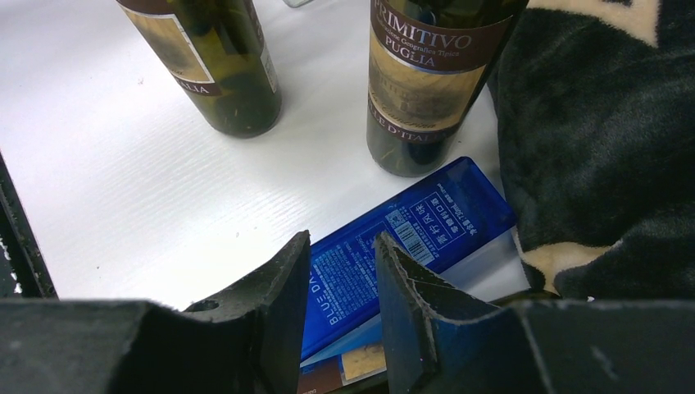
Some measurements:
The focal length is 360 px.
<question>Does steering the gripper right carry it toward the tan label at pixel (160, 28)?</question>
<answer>Nope</answer>
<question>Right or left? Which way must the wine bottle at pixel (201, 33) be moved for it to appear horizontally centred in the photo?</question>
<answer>right</answer>
